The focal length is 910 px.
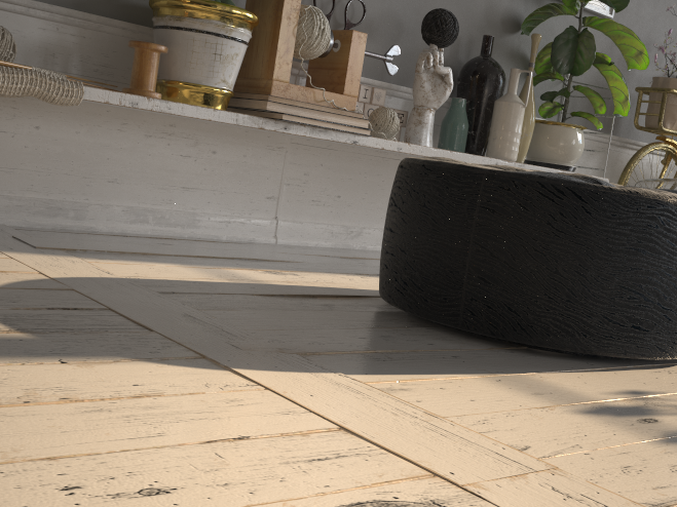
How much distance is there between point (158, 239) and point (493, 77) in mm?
1393

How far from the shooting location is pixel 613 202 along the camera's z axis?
1.67 metres

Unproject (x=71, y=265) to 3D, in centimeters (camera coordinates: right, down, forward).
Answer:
(-56, 2, 195)

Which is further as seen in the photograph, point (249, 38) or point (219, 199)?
point (219, 199)

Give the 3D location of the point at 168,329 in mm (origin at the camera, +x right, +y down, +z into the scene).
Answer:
(-269, 121, 1462)

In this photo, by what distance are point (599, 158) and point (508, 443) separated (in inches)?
125

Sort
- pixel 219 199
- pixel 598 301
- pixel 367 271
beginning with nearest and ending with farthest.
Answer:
pixel 598 301, pixel 367 271, pixel 219 199

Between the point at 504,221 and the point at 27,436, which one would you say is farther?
the point at 504,221

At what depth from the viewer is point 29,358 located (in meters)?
1.18

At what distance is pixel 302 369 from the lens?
1.33m

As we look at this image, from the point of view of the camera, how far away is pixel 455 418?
1.19 metres

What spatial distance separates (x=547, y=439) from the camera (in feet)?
3.79

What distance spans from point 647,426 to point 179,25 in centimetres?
162

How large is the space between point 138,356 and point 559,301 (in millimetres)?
807

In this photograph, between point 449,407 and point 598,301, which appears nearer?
point 449,407

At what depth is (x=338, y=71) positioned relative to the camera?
2.79 meters

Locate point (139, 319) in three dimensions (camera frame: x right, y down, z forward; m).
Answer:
(-0.33, 0.11, 1.51)

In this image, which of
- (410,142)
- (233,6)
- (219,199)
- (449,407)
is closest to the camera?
(449,407)

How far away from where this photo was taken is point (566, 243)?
168cm

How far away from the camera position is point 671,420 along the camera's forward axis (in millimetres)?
1355

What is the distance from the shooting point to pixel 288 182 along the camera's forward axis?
301 centimetres

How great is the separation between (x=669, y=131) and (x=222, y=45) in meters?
2.33

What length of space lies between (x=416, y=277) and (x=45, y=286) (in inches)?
27.9
